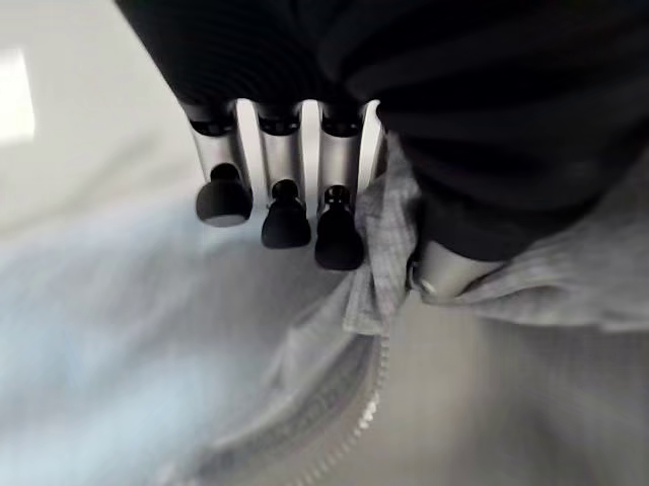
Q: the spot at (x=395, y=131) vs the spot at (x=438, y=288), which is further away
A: spot at (x=438, y=288)
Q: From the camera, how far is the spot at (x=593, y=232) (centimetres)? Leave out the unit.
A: 9.2
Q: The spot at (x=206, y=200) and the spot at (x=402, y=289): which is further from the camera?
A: spot at (x=206, y=200)
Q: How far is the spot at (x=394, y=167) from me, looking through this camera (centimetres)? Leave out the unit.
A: 11.8
